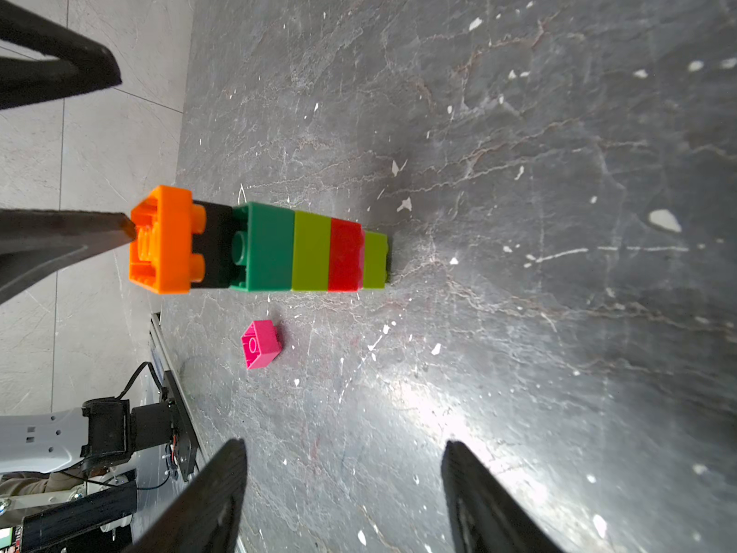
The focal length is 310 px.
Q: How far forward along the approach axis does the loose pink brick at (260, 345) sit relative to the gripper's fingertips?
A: approx. 157 millimeters
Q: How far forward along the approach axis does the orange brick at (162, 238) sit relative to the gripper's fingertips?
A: approx. 30 millimeters
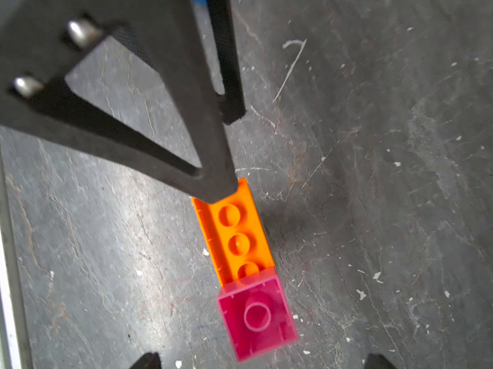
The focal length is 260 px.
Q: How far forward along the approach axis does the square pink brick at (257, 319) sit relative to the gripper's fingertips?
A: approx. 33 millimeters
